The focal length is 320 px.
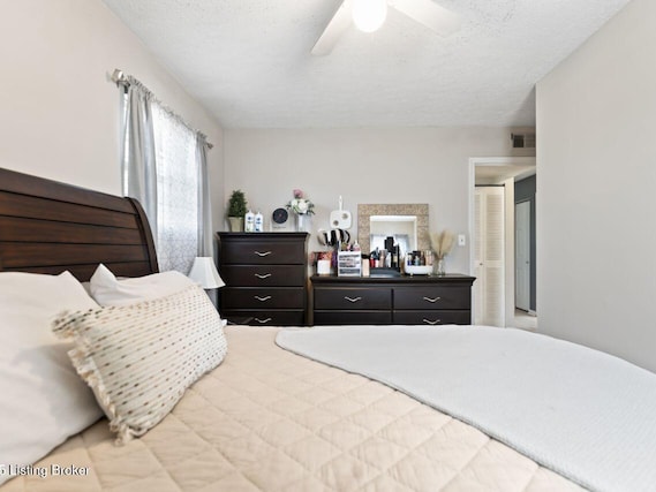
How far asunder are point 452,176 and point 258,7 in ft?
8.31

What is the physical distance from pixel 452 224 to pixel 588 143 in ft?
5.12

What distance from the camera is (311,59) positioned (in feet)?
7.29

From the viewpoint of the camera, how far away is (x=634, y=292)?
5.59 feet

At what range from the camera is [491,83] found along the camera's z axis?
2566 mm

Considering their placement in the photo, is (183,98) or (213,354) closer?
(213,354)

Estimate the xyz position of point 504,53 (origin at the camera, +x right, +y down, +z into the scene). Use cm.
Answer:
(119, -130, 216)

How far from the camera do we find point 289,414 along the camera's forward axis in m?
0.81

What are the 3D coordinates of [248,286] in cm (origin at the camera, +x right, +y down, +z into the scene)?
(-75, 38, 307)

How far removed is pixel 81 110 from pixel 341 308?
2.30 meters

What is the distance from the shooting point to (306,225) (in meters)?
3.52

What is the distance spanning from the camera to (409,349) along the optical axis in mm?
1307

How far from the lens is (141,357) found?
783 mm

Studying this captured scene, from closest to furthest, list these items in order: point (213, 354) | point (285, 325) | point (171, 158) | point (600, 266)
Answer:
point (213, 354)
point (600, 266)
point (171, 158)
point (285, 325)

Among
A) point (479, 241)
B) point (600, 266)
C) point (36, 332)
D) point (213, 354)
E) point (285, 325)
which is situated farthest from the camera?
point (479, 241)

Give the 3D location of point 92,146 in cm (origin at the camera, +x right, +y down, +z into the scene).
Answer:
(-119, -50, 165)

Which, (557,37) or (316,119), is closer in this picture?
(557,37)

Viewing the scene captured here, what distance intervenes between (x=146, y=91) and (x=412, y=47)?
171cm

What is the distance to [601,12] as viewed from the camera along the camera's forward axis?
5.81 feet

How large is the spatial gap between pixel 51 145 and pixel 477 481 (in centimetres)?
190

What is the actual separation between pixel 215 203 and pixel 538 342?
2.96 meters

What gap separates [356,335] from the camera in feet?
5.01

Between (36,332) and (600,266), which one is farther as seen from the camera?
(600,266)
